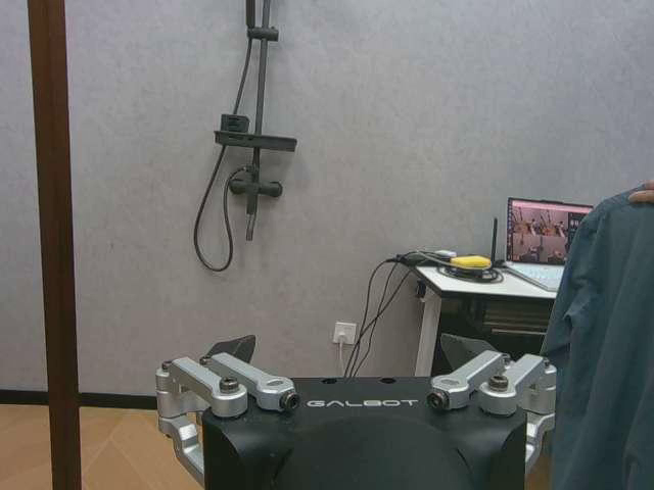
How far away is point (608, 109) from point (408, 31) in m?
0.824

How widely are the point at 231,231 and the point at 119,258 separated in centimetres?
44.0

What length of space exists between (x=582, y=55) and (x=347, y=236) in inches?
43.21

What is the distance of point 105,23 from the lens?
138.0 cm

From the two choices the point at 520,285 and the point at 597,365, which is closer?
the point at 597,365

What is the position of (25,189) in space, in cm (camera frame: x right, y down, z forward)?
(-111.7, -22.8, 147.3)

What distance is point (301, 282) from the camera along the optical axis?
62.31 inches

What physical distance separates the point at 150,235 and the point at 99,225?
0.190 m

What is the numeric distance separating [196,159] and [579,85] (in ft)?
4.767

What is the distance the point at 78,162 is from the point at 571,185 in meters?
1.864

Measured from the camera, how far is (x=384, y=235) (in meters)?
1.567

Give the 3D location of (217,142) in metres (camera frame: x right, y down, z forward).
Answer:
(-0.376, -0.367, 1.360)

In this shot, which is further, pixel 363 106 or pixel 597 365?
pixel 363 106

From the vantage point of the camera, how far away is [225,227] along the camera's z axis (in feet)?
5.000

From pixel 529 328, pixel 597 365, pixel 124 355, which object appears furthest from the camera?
pixel 124 355

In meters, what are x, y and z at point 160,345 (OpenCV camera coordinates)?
(-0.665, 0.375, 1.597)

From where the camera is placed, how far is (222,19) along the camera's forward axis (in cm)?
139.2

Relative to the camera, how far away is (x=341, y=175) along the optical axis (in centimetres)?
151.5

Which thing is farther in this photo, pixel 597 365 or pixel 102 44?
pixel 102 44

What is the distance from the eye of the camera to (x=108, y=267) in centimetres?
152.9

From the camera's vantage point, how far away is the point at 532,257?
139.3cm

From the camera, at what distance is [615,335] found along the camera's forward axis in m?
0.674

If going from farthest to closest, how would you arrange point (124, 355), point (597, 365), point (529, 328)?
1. point (124, 355)
2. point (529, 328)
3. point (597, 365)
